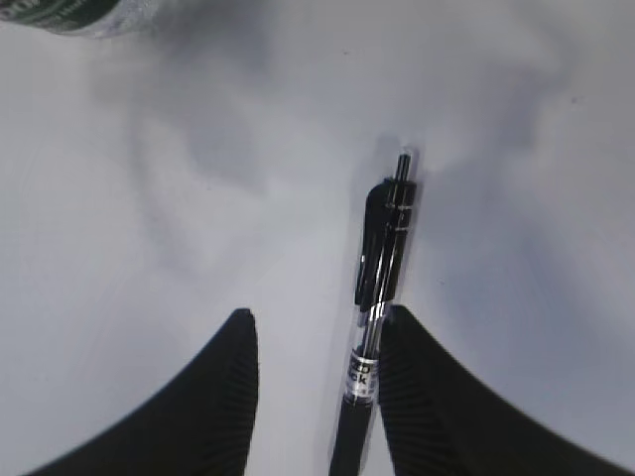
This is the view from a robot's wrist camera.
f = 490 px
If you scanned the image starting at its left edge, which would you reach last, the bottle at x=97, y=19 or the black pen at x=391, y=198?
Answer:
the black pen
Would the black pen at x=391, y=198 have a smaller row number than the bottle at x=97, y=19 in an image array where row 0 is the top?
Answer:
no
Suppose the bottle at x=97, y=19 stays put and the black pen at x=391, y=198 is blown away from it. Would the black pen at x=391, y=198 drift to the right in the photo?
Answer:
yes
